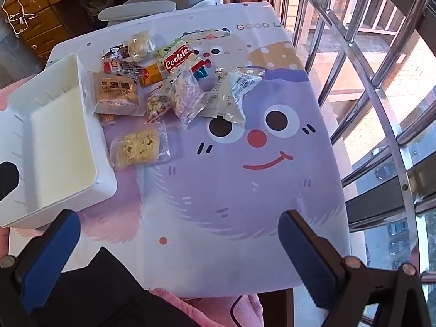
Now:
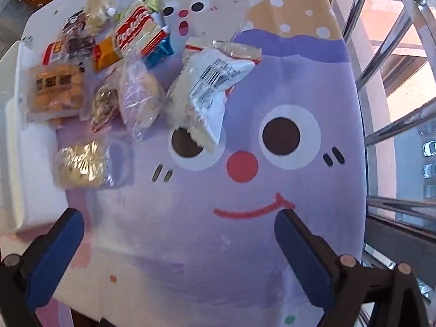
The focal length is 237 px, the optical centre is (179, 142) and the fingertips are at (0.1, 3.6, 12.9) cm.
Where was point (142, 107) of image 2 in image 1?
[198, 99]
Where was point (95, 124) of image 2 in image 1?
[152, 116]
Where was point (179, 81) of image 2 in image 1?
[221, 85]
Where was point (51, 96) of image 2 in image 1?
[113, 95]
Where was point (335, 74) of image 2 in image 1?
[302, 87]
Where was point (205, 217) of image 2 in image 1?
[238, 171]
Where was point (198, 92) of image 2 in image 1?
[235, 89]
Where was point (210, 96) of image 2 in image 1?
[239, 94]
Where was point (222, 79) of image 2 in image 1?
[246, 84]
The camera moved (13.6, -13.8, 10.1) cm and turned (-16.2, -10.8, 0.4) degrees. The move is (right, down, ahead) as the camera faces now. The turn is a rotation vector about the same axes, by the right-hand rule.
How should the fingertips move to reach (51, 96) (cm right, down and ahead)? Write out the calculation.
Same point in image 1: (113, 95)
Lens distortion: too large to triangulate
Estimated depth ≈ 28.7 cm
Right of the camera ≈ -17.6 cm
Down from the camera ≈ -6.3 cm
From the fingertips = (right, down, depth) - fingertips = (-17.6, -6.3, 28.7) - (0.1, 3.6, 12.9) = (-17.7, -9.9, 15.8) cm
Is that point where the fingertips would close? no
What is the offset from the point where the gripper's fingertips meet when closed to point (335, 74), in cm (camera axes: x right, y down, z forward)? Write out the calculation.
Same point in image 1: (302, 87)
Lens distortion: noticeable, but triangulation still works here
Without the rotation = (302, 87) rotated by (16.2, 10.8, -0.4) degrees = (387, -7)
Disparity in y = -7 - 74 = -81 px
Pixels from centre = -7 - 142 = -149 px
Depth = (focal length * move down - pixels from centre * move ahead) / disparity = (237 * (-13.8) - (-149) * 10.1) / (-81) = (-3270.6 - (-1504.9)) / (-81) = -1765.7 / (-81) = 21.8 cm
Right of the camera ≈ 17.6 cm
Down from the camera ≈ -7.7 cm
From the fingertips = (right, down, depth) - fingertips = (17.6, -7.7, 21.8) - (0.1, 3.6, 12.9) = (17.5, -11.3, 8.9) cm
Is that point where the fingertips would close? no
